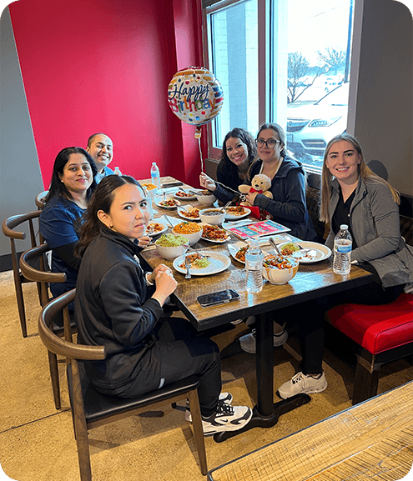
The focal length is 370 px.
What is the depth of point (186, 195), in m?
3.049
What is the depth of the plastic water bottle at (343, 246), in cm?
157.4
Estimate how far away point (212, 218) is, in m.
2.281
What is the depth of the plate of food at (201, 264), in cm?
171.0
